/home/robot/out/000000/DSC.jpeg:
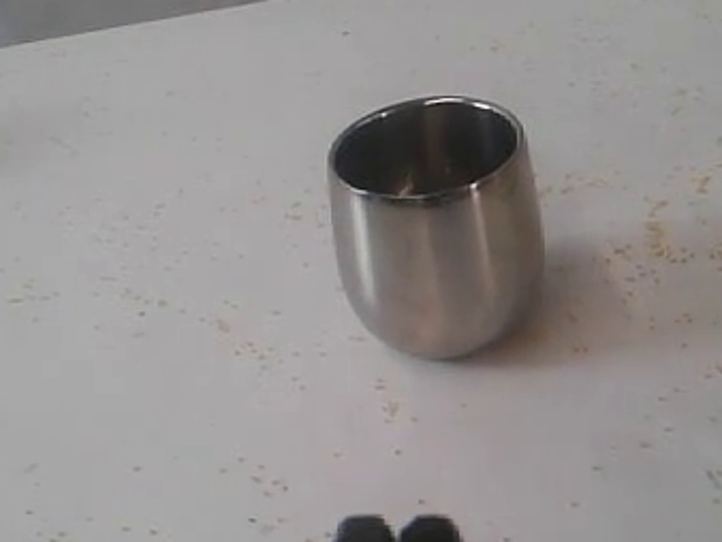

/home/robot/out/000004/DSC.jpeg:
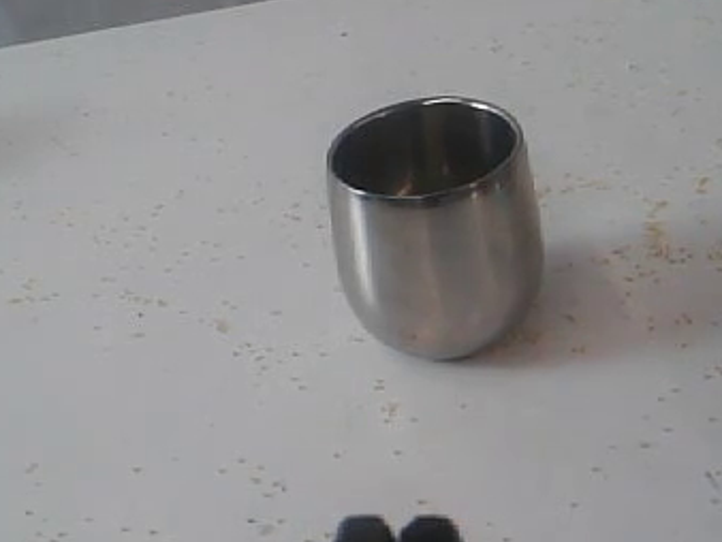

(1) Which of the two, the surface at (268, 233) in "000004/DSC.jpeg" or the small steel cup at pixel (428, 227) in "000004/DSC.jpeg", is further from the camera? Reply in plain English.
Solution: Between the surface at (268, 233) in "000004/DSC.jpeg" and the small steel cup at pixel (428, 227) in "000004/DSC.jpeg", the object deeper in the scene is the surface at (268, 233) in "000004/DSC.jpeg".
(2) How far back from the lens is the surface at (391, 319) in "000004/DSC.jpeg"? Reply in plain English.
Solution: The surface at (391, 319) in "000004/DSC.jpeg" is at a depth of 14.1 inches.
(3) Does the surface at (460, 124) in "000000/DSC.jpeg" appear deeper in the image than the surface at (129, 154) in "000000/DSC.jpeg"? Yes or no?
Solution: No.
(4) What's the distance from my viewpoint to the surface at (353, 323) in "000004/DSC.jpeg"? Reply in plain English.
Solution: In camera coordinates, the surface at (353, 323) in "000004/DSC.jpeg" has a depth of 15.8 inches.
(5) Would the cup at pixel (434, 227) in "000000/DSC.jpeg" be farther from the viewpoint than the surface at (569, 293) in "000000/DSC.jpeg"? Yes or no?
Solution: No.
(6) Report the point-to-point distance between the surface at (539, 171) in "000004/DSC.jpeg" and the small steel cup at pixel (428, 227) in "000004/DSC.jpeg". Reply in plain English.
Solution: Going straight from the surface at (539, 171) in "000004/DSC.jpeg" to the small steel cup at pixel (428, 227) in "000004/DSC.jpeg" covers 6.0 inches.
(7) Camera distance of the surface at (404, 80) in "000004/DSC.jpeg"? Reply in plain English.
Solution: The surface at (404, 80) in "000004/DSC.jpeg" sits 22.2 inches from the camera.
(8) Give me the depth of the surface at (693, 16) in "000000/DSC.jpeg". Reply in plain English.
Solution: The depth of the surface at (693, 16) in "000000/DSC.jpeg" is 22.3 inches.
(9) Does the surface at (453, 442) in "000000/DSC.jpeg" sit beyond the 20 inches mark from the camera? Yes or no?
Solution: No.
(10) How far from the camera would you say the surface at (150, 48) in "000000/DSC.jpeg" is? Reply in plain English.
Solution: Along the camera's viewing axis, the surface at (150, 48) in "000000/DSC.jpeg" is 25.9 inches out.
